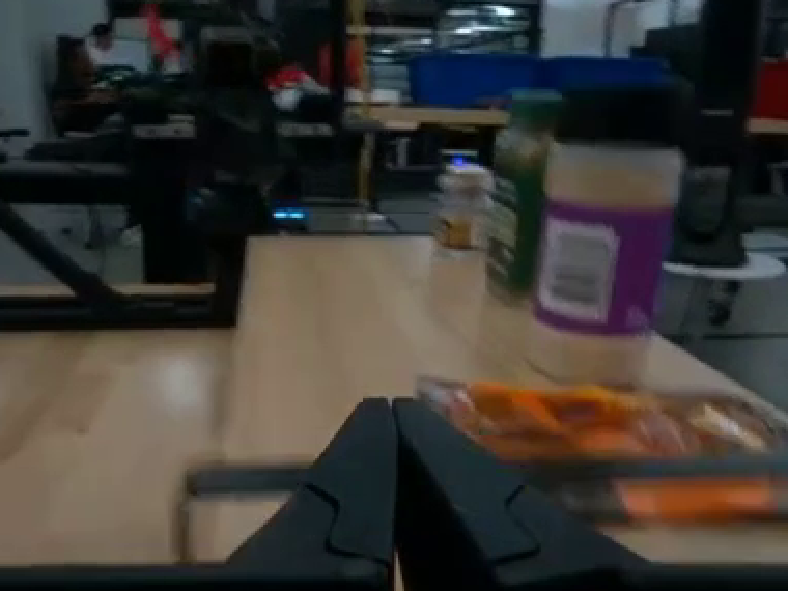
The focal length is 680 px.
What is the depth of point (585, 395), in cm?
21.5
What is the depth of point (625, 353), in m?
0.25
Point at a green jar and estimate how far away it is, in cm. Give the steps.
Location: (533, 110)
Edge pixels: (502, 295), (532, 92)
Apparent size = √((532 − 502)² + (295 − 92)²) = 205 px
Actual size ≈ 10.3 cm
Depth = focal length × actual size / apparent size = 680 × 10.3 / 205 = 34.2 cm
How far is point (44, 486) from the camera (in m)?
0.44
